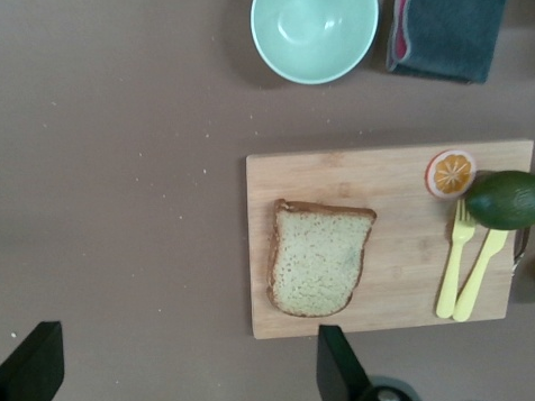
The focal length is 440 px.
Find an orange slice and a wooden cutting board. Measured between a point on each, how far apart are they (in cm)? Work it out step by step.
Orange slice: at (451, 170), depth: about 49.4 cm
Wooden cutting board: at (381, 180), depth: about 49.9 cm
Gap across the image: about 7.9 cm
Depth gap = 49.9 - 49.4 = 0.5 cm
Total distance = sqrt(gap across the image^2 + depth gap^2) = sqrt(7.9^2 + 0.5^2) = 7.9 cm
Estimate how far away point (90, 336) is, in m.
0.555
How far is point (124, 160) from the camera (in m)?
0.490
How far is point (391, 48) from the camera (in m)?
0.452
